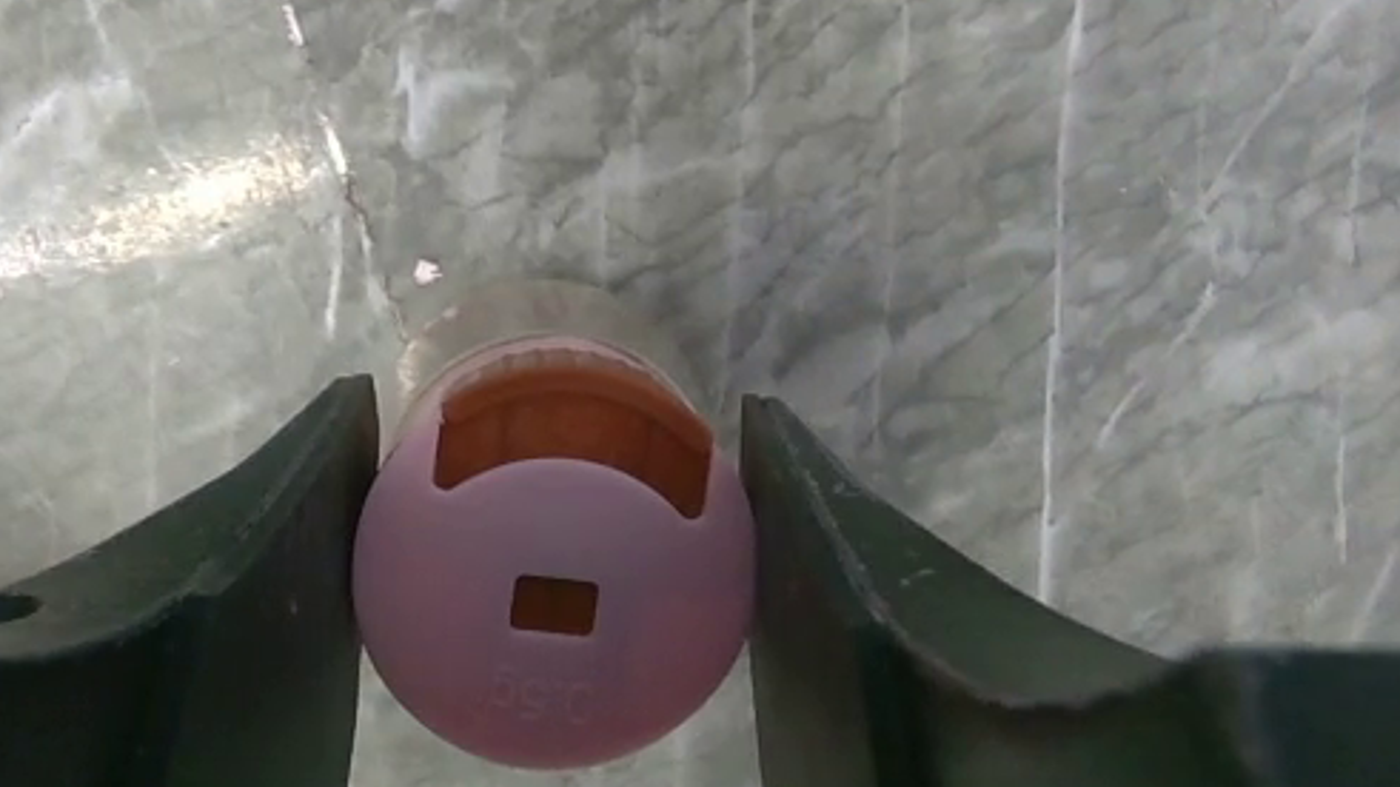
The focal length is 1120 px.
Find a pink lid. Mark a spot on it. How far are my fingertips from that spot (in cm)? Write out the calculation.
Where the fingertips would meet: pixel (576, 416), depth: about 14.9 cm
Pink lid: pixel (551, 563), depth: about 11.7 cm
Ahead = object depth - fingertip depth = 11.7 - 14.9 = -3.2 cm
Right of the fingertips: about -0.1 cm
Down from the fingertips: about 1.2 cm
Distance = sqrt(ahead^2 + right^2 + down^2) = sqrt((-3.2)^2 + (-0.1)^2 + 1.2^2) = 3.4 cm
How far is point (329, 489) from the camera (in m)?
0.111
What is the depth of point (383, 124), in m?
0.226
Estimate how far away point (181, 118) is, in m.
0.220
